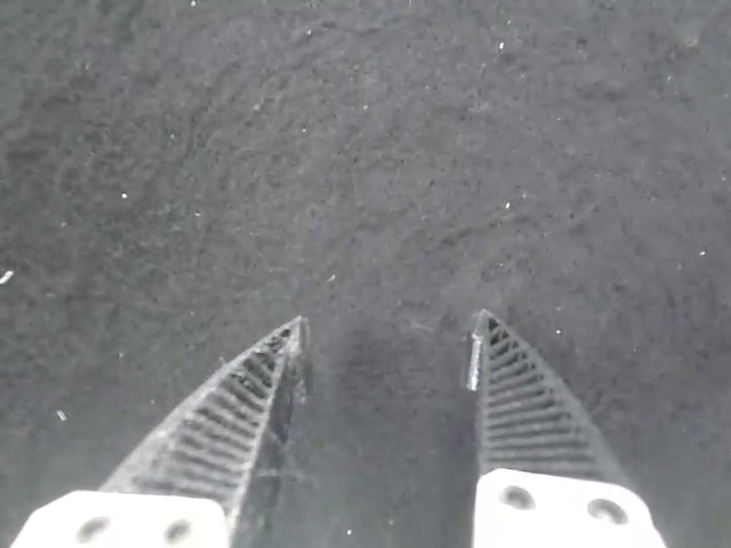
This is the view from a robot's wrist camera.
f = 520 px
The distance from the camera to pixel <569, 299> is 144 millimetres.
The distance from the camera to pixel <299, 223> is 141 millimetres.
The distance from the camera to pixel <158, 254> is 139 millimetres.
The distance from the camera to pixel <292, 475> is 136 millimetres.
